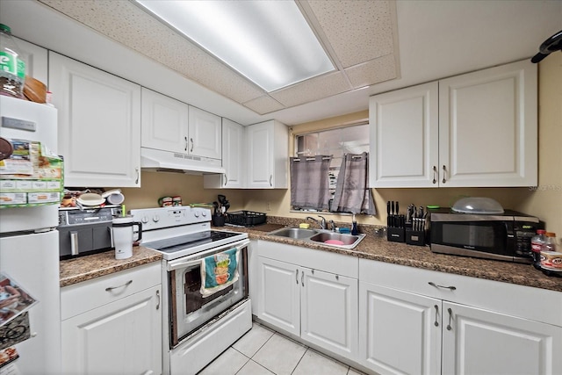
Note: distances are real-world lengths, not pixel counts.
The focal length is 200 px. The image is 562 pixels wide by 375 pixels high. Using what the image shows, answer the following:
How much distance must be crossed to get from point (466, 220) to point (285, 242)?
1289 millimetres

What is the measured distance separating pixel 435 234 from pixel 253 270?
155 cm

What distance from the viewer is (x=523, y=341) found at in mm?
1032

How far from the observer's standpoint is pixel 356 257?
1.47m

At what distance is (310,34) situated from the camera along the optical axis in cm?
111

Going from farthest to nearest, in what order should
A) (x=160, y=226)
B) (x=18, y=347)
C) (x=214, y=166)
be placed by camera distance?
(x=214, y=166) > (x=160, y=226) > (x=18, y=347)

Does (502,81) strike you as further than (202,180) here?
No

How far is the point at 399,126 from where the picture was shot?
1.65 m

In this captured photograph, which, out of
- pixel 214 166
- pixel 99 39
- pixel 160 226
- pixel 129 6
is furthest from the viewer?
pixel 214 166

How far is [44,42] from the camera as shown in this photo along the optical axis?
1135 mm

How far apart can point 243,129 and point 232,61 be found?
50.2 inches

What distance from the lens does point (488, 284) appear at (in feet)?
3.60

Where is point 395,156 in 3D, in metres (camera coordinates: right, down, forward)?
(0.95, -0.25, 1.67)

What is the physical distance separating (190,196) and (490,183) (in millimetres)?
2646

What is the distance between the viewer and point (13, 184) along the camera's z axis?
28.4 inches

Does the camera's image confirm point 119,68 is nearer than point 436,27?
No

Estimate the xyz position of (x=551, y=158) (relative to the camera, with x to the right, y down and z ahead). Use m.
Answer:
(1.54, -0.17, 1.15)

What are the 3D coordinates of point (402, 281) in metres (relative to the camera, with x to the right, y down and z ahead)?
(0.79, 0.61, 1.31)

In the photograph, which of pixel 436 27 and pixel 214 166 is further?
pixel 214 166

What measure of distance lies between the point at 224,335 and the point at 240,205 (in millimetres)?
1634

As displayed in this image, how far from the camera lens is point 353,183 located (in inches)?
84.9

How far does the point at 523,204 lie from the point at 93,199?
3.01 metres

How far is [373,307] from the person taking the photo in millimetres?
1413
